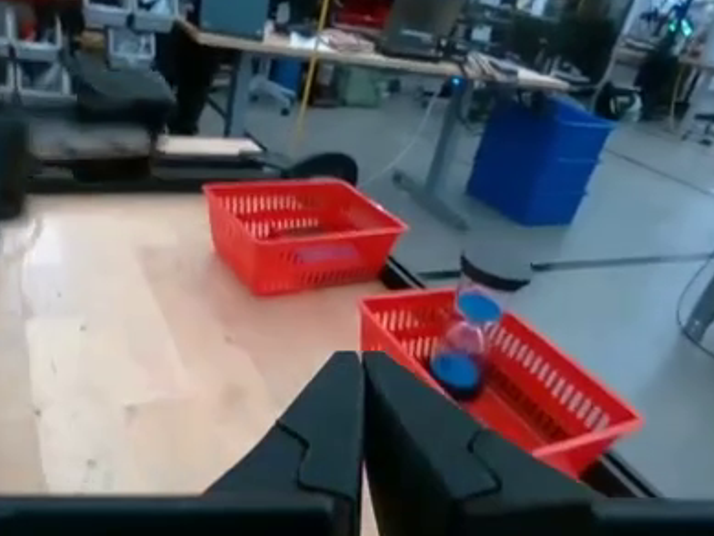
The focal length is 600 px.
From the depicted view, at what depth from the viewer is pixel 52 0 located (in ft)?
5.710

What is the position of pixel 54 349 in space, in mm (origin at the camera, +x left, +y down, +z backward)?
(196, 53, -366)

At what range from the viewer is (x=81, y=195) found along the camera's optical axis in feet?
1.855

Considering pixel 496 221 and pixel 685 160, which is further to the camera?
pixel 685 160

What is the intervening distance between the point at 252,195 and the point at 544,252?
8.089 ft

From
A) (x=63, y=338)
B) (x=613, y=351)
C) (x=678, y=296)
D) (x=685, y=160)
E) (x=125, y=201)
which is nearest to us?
(x=63, y=338)

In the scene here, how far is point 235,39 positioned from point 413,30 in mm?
974

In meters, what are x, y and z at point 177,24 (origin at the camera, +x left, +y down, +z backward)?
(0.618, -0.832, -1.989)

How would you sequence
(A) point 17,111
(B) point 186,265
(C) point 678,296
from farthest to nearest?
(C) point 678,296 > (B) point 186,265 > (A) point 17,111

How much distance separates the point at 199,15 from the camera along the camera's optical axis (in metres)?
1.917

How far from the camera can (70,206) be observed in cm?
54.2

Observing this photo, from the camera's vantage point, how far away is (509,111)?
303.5cm

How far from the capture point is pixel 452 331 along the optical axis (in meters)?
0.415

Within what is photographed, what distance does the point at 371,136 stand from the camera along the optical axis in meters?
3.804

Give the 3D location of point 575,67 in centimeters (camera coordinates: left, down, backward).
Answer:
(-156.8, -145.6, -446.8)

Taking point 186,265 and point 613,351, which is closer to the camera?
point 186,265

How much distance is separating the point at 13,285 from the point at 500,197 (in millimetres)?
2923

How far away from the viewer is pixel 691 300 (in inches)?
106.23

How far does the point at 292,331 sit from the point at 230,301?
5.8cm

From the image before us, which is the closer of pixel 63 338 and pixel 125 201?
pixel 63 338

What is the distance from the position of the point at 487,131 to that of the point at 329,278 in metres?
2.839

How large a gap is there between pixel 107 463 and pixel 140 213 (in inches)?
12.45

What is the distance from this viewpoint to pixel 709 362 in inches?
88.26
